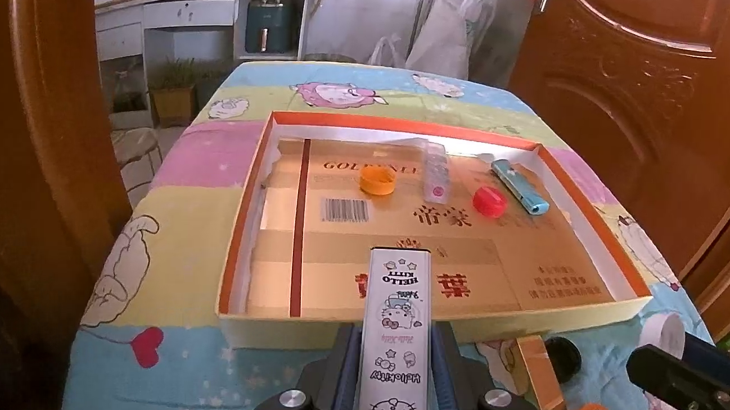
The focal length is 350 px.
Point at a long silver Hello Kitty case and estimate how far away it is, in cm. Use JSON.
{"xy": [395, 345], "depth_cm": 11.6}
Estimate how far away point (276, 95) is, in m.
0.407
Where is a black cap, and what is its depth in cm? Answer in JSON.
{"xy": [564, 352], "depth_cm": 19.3}
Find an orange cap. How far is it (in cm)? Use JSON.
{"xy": [377, 180], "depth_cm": 27.7}
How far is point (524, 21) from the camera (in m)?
1.294
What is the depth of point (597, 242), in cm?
28.0
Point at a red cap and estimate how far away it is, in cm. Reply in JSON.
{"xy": [490, 200], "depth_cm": 28.6}
